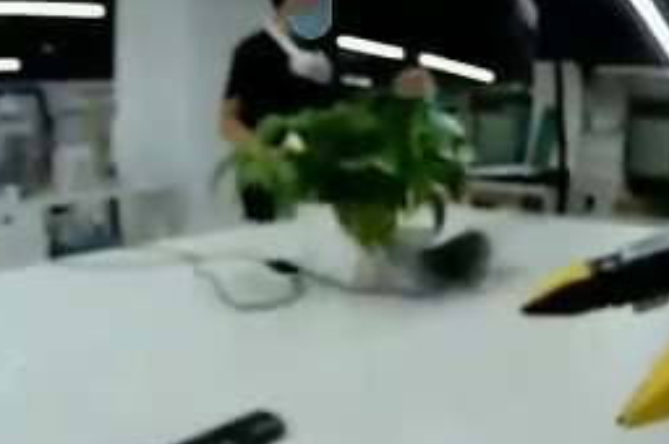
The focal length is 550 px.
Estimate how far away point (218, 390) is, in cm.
51.4
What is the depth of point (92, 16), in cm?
388.8
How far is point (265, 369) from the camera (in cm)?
56.5
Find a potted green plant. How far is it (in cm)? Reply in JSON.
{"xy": [377, 158], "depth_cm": 75.8}
